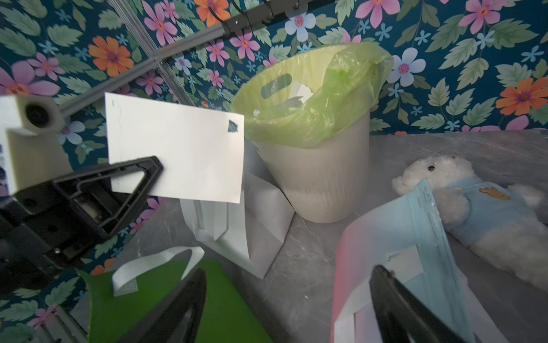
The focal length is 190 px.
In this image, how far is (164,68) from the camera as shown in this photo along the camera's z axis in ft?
2.593

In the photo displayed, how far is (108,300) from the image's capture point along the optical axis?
238 mm

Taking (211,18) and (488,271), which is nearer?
(488,271)

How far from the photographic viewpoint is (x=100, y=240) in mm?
173

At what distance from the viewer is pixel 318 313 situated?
352mm

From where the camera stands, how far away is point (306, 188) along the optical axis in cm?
36.7

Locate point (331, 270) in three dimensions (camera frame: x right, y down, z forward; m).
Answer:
(0.099, 0.196, 0.391)

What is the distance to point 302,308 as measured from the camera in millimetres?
366

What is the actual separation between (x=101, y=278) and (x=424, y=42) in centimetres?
72.4

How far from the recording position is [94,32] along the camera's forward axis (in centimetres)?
61.1

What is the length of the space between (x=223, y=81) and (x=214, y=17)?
203mm

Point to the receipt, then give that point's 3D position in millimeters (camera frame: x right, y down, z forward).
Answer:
[177, 149], at (-101, -16, 183)

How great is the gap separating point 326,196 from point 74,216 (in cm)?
35.0

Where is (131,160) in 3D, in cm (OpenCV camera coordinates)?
(-13.8, -0.6, 17.4)

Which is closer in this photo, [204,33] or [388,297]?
[388,297]

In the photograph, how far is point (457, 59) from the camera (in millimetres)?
436

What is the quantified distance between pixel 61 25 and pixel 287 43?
654 millimetres

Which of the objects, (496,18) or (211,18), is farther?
(211,18)
